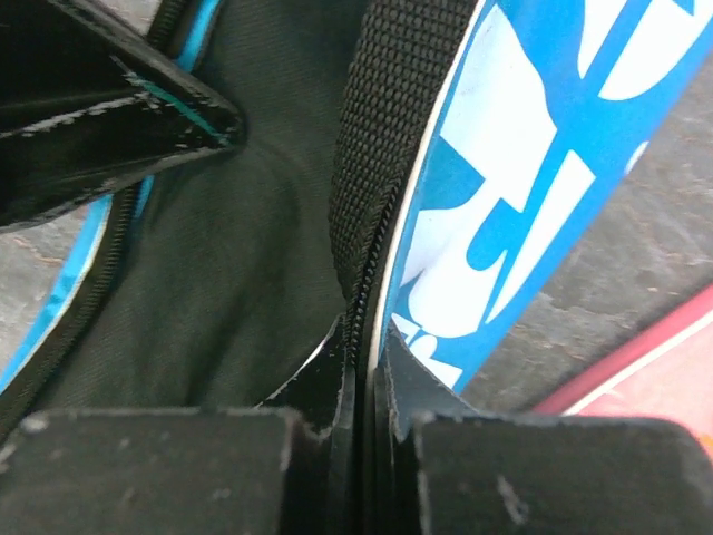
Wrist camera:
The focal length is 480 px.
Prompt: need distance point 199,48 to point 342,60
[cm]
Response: 5.9 centimeters

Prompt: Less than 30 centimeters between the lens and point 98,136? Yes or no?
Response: yes

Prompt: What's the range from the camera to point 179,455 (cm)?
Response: 3.3 centimeters

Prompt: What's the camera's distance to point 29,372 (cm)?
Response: 21.5 centimeters

